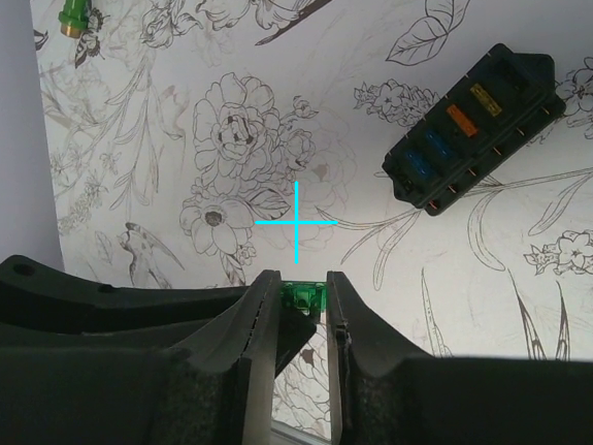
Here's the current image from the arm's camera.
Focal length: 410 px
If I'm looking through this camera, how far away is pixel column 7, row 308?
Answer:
0.154 m
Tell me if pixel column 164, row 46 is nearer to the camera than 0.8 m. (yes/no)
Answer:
yes
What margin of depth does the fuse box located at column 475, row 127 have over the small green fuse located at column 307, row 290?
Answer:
0.060 m
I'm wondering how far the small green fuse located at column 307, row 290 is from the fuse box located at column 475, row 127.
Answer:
0.131 m
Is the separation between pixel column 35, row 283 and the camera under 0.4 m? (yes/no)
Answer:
yes
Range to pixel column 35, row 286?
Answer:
0.158 m
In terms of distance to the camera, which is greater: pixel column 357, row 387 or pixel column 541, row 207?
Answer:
pixel column 541, row 207
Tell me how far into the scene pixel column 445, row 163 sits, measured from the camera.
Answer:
0.224 m
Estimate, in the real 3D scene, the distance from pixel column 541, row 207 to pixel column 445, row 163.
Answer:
0.062 m
